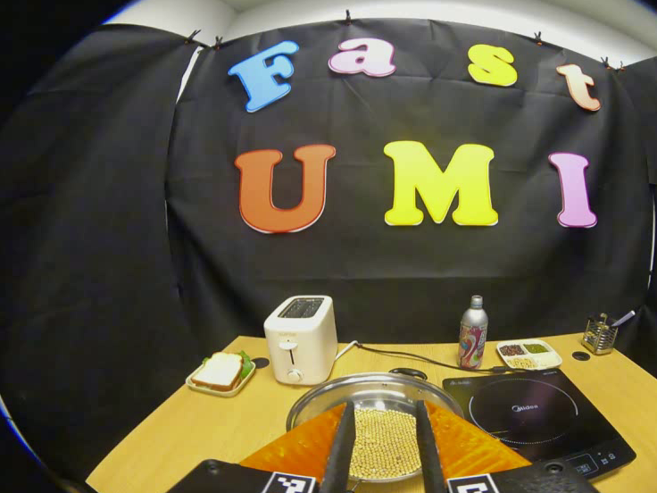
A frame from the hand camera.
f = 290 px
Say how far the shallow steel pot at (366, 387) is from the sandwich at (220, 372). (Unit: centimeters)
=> ~31.9 cm.
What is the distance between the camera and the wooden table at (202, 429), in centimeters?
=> ~38.0 cm.
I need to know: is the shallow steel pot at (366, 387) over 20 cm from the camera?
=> Yes.
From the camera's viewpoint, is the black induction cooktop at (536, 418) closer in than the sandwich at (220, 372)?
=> Yes.
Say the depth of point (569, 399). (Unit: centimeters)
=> ~27.2 cm.
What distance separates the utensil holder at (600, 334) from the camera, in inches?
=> ~16.1 in.
